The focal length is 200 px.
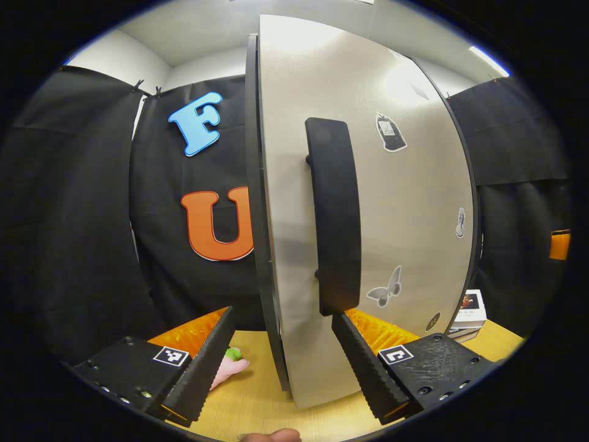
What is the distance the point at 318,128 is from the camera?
0.11m

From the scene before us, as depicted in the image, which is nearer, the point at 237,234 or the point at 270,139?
the point at 270,139

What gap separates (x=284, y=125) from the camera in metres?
0.13

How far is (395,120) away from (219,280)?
726 mm

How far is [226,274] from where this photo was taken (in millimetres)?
657

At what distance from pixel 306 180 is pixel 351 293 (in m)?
0.10

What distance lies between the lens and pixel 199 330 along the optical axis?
0.09 meters

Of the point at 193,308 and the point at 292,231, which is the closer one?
the point at 292,231

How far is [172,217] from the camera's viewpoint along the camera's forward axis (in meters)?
0.64

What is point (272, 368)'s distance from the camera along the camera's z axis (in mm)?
412

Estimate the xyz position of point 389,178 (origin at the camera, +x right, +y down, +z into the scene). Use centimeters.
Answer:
(7.9, -4.0, 14.6)

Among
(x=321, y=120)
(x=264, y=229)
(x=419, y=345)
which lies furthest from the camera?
(x=264, y=229)

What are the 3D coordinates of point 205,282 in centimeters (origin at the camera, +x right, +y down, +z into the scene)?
(-33.7, 26.5, 65.5)

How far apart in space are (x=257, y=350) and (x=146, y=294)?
0.52m

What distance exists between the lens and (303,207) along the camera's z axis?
0.445 ft

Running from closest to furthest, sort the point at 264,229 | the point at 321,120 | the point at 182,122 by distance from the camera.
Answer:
the point at 321,120 → the point at 264,229 → the point at 182,122

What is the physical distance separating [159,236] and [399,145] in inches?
31.66

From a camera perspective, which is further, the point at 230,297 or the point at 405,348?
the point at 230,297

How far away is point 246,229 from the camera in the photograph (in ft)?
2.14

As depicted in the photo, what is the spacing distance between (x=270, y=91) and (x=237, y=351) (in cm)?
66.3

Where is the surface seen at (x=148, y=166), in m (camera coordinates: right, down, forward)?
(-0.600, -0.263, 0.619)

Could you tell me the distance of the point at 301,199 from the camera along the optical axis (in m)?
0.14

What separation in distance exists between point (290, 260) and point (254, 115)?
0.613ft
